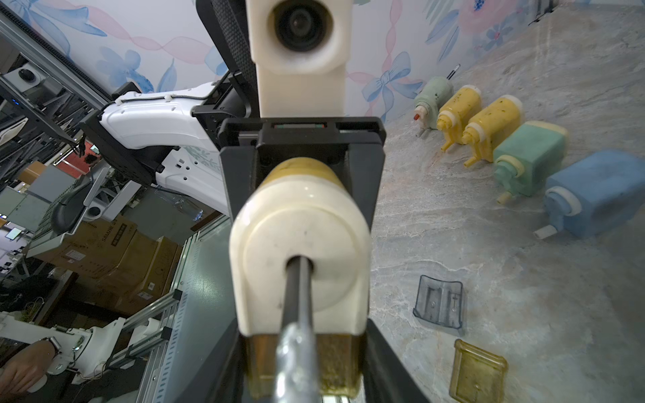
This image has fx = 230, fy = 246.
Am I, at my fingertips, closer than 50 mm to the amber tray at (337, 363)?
yes
